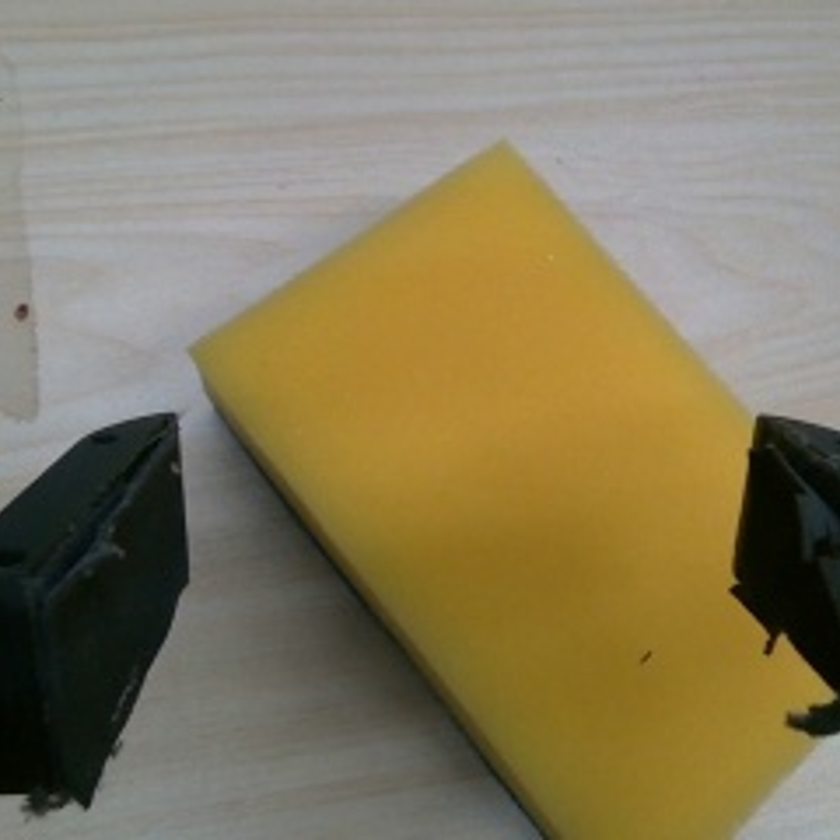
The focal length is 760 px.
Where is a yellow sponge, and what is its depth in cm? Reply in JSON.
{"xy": [495, 432], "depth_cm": 12.3}
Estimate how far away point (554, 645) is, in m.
0.115
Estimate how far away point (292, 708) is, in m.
0.140
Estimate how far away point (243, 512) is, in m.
0.149
